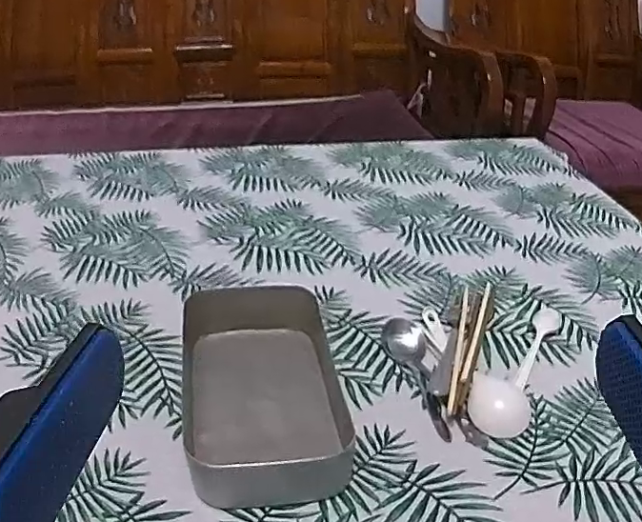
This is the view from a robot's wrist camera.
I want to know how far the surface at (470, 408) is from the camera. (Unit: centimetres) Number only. 48.3
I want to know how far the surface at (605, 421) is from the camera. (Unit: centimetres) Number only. 47.4
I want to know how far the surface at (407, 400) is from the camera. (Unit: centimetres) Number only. 50.8
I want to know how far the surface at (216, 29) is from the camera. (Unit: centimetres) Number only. 149.4
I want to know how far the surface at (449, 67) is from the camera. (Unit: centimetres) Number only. 128.5
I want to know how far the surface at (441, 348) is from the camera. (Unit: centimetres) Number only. 55.7
